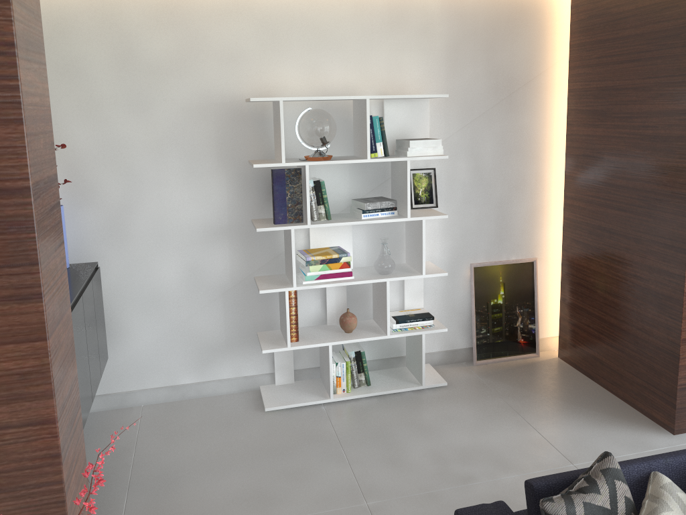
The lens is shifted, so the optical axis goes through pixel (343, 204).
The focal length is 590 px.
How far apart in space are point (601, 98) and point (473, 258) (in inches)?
50.5

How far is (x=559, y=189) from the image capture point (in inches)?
161

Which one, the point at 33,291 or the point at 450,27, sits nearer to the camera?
the point at 33,291

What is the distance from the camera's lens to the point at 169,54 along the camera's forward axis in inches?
131

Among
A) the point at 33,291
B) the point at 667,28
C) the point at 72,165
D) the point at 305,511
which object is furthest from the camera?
the point at 72,165

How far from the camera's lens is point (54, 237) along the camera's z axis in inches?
24.6

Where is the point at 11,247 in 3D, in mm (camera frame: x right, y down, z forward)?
(-312, 40, 556)

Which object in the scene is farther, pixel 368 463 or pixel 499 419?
pixel 499 419

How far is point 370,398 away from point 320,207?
1213mm

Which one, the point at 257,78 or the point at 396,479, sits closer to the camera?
the point at 396,479

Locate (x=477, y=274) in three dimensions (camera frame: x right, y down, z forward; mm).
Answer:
(915, 474, 4011)

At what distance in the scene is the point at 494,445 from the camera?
3083 millimetres

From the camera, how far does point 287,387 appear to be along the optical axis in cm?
373

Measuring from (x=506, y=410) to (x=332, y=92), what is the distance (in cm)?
214

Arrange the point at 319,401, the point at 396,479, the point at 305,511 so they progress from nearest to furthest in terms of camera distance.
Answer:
the point at 305,511
the point at 396,479
the point at 319,401

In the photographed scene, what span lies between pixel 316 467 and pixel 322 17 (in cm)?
248

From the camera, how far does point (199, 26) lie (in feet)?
11.0

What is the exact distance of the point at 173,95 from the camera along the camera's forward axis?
338 cm

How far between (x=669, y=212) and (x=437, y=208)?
1.35m

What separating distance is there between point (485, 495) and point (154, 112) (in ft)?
8.56

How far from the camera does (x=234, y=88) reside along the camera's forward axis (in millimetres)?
3453

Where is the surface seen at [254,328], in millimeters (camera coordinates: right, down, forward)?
(-551, 772, 3700)

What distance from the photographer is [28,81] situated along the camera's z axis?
1.85 ft
